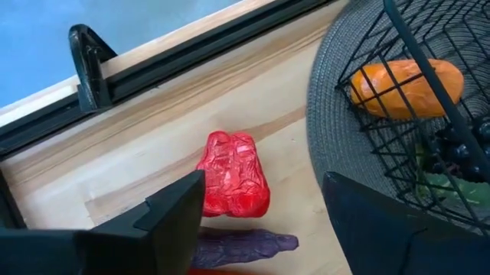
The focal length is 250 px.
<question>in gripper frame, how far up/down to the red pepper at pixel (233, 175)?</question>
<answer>Down by 34 millimeters</answer>
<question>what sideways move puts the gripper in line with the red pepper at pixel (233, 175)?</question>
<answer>Left by 20 millimeters</answer>
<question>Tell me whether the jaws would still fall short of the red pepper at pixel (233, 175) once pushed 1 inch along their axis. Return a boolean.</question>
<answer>True</answer>
